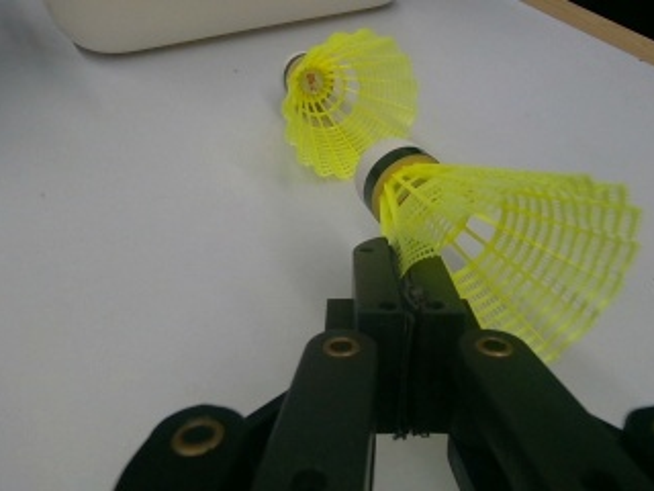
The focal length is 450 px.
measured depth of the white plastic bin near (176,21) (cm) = 27
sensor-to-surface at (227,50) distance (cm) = 29
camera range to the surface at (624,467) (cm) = 5
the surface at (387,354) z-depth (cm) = 8
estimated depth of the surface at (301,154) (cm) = 20
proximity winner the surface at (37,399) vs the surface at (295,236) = surface at (37,399)
